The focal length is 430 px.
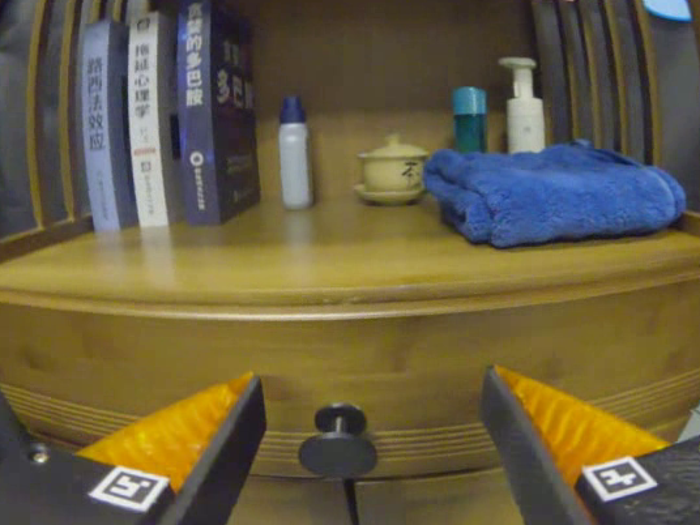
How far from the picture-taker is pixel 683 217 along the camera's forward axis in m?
0.255

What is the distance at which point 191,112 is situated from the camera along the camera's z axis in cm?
36.1

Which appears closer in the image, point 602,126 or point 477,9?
point 602,126

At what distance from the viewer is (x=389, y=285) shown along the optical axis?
0.215 metres

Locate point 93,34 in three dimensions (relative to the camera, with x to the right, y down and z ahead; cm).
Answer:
(-27.2, -25.7, 32.0)

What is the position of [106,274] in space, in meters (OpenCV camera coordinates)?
(-0.159, 0.013, 0.248)

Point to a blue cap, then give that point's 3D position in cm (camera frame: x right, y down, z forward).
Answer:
(294, 110), at (-6.2, -18.7, 43.4)

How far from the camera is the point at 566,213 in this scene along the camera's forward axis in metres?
0.244

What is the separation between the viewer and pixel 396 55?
492 millimetres

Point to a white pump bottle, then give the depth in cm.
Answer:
(524, 107), 43.0 cm

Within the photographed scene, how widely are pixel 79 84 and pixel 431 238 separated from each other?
0.394 metres

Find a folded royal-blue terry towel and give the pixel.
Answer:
(554, 193)

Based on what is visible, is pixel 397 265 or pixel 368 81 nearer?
pixel 397 265

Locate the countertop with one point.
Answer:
(260, 260)

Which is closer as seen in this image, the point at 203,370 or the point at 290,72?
the point at 203,370

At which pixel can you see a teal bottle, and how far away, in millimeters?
(469,119), 430 millimeters

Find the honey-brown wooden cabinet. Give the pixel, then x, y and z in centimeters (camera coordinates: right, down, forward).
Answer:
(365, 345), at (0.7, 4.7, 20.8)

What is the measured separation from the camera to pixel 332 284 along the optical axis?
22.3cm

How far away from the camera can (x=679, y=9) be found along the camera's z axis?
1.611 feet

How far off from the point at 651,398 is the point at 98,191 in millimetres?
515

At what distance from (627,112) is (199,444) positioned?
16.64 inches

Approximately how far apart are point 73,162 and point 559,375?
17.80 inches

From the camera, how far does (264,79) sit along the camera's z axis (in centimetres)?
50.3
